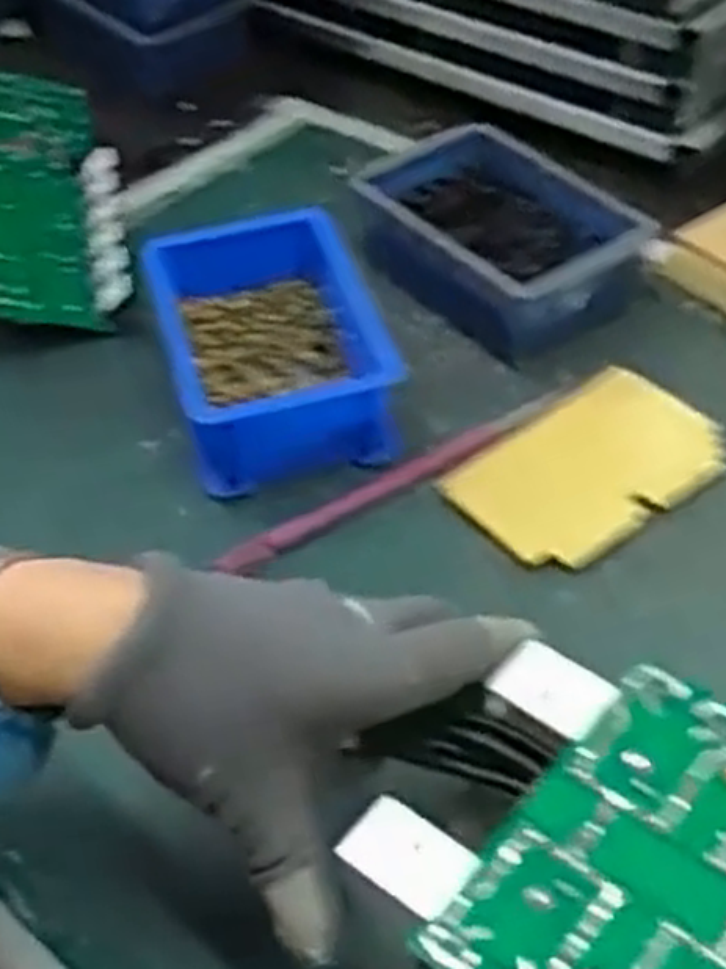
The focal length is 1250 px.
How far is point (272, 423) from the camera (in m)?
0.585
